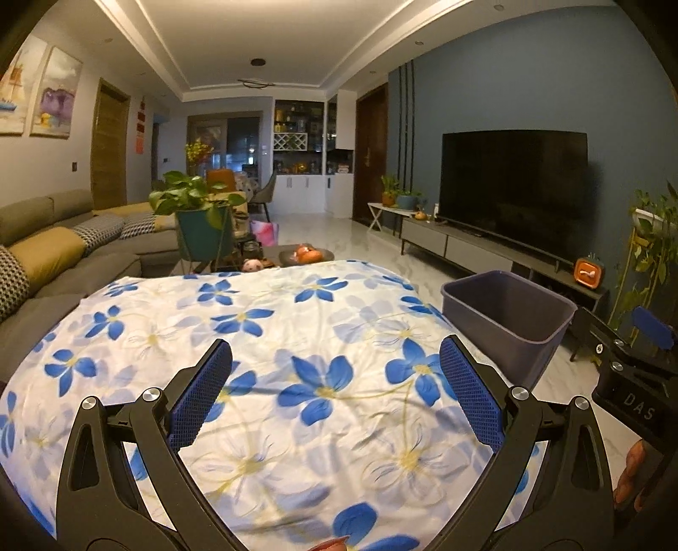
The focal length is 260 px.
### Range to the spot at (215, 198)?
63 cm.

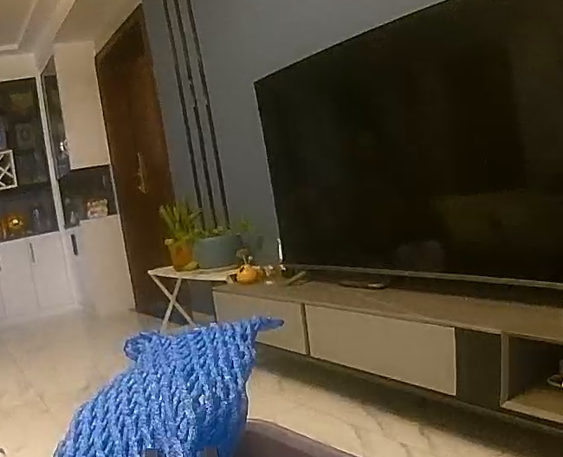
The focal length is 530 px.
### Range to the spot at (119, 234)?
452 cm.

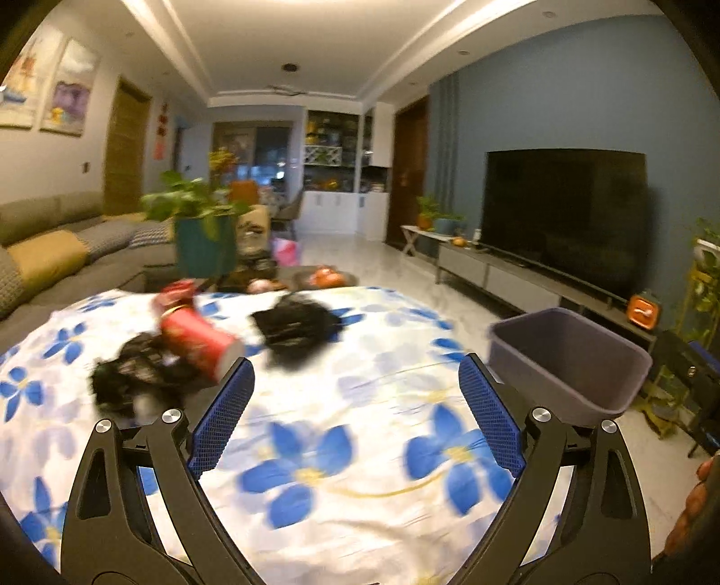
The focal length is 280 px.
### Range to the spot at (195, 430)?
6 cm.

